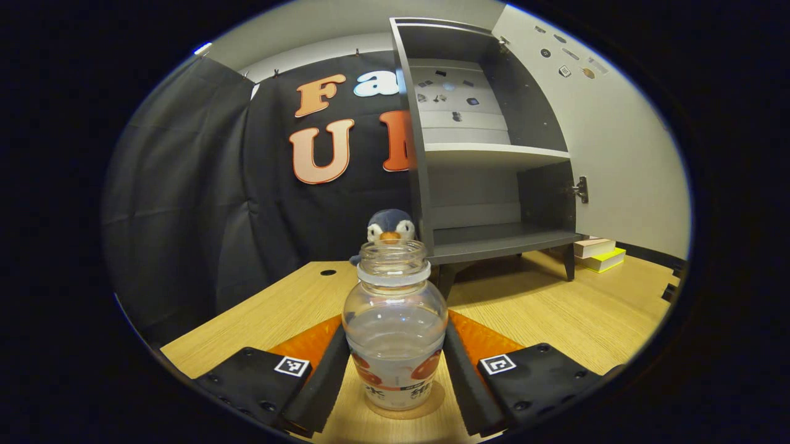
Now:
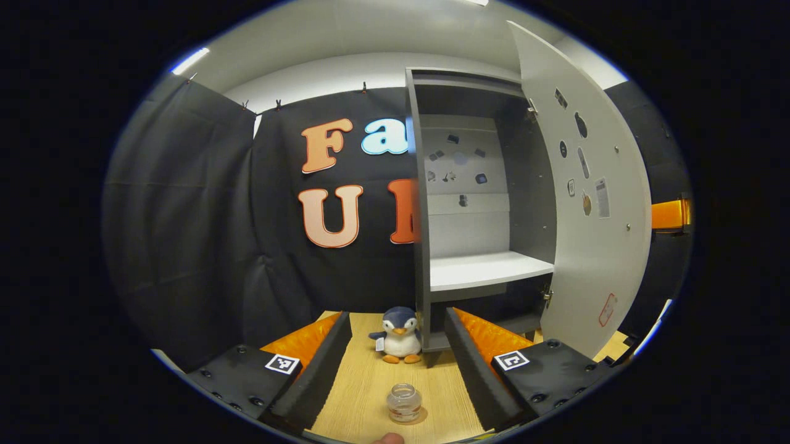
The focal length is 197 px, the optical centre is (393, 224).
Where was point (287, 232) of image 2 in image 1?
[276, 176]
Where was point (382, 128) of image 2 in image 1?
[374, 77]
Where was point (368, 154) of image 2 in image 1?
[360, 96]
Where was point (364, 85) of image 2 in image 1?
[357, 50]
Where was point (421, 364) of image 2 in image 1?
hidden
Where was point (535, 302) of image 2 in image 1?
[560, 210]
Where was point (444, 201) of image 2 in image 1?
[437, 116]
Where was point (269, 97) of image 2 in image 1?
[269, 70]
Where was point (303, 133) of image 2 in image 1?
[299, 89]
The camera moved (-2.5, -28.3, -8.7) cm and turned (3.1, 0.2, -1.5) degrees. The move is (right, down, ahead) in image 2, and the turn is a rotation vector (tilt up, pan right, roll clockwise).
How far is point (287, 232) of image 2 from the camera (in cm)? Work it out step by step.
Match in image 1: (276, 176)
Lens distortion: too large to triangulate
Estimated depth ≈ 92.3 cm
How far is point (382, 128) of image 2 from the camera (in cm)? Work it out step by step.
Match in image 1: (374, 77)
Lens distortion: too large to triangulate
Estimated depth ≈ 89.3 cm
